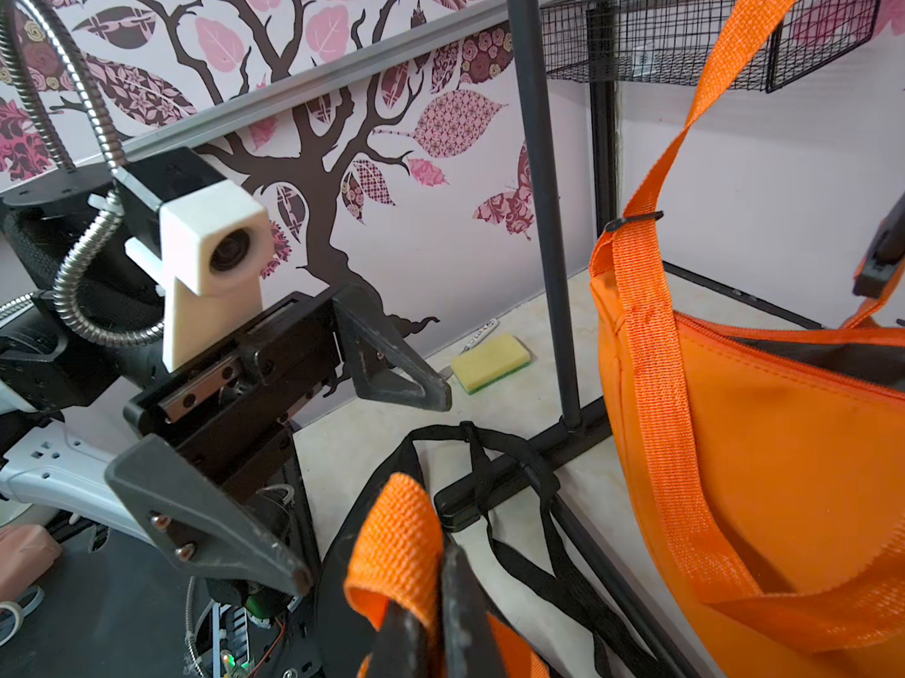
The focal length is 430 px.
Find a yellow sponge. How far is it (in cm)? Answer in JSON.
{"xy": [495, 359], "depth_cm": 69.6}
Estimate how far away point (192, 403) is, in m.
0.191
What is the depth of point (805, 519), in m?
0.199
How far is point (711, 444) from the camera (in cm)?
23.1
